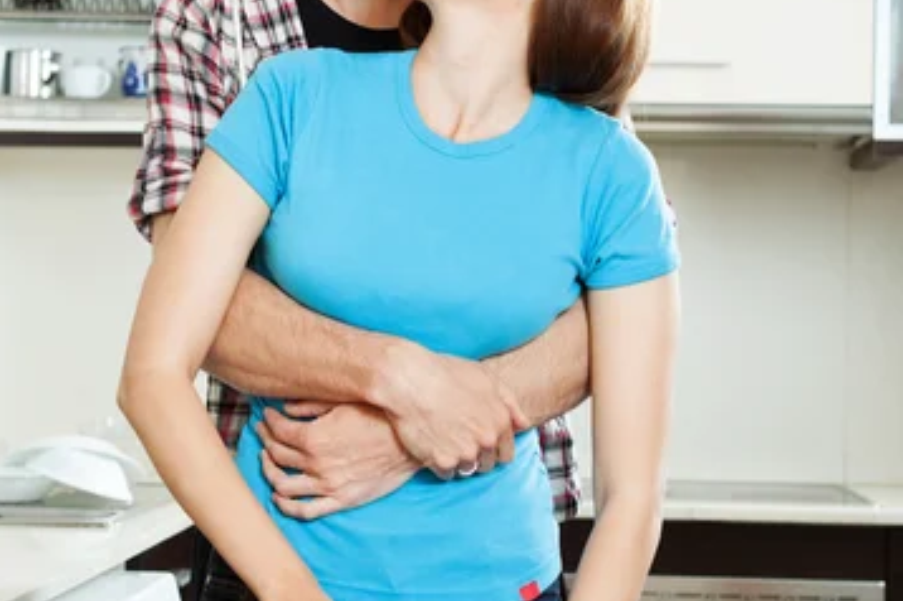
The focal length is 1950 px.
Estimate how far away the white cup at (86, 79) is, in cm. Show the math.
Endpoints: (59, 81), (113, 81)
Physical size ≈ 10.2 cm
Size in pixels = 113 - 59 = 54 px
Distance from the camera = focal length × physical size / size in pixels = 1950 × 10.2 / 54 = 368.3 cm
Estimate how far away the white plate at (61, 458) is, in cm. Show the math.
Endpoints: (9, 459), (144, 464)
Physical size ≈ 22.4 cm
Size in pixels = √((144 - 9)² + (464 - 459)²) = 135 px
Distance from the camera = focal length × physical size / size in pixels = 1950 × 22.4 / 135 = 323.6 cm
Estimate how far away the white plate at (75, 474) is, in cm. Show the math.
Endpoints: (30, 462), (132, 490)
Physical size ≈ 16.9 cm
Size in pixels = √((132 - 30)² + (490 - 462)²) = 106 px
Distance from the camera = focal length × physical size / size in pixels = 1950 × 16.9 / 106 = 310.9 cm
